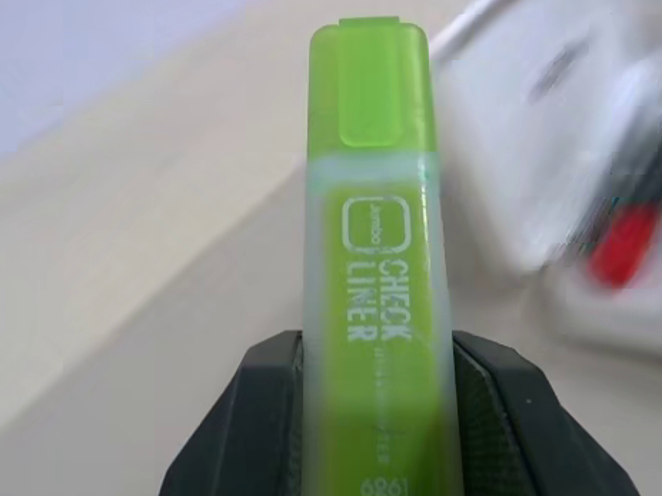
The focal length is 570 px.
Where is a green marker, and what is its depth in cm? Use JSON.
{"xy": [383, 462], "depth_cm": 8.0}
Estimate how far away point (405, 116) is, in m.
0.100
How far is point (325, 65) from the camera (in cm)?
10.5
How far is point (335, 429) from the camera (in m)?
0.081
